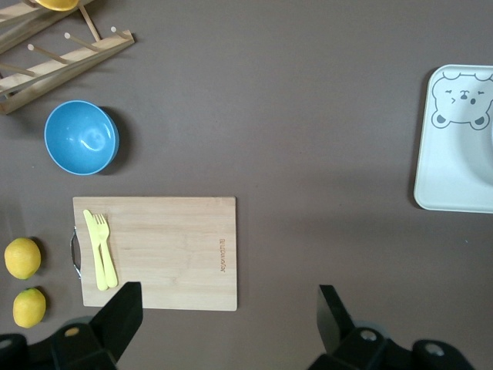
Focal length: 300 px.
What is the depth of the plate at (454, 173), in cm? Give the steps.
Physical size ≈ 26.9 cm
Edge pixels: (453, 65), (453, 210)
Size in the image = 210 − 65 = 145 px
Distance from the camera = focal length × physical size / size in the image = 300 × 26.9 / 145 = 55.7 cm
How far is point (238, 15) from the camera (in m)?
0.544
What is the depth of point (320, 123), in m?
0.566
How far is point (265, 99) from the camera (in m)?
0.564
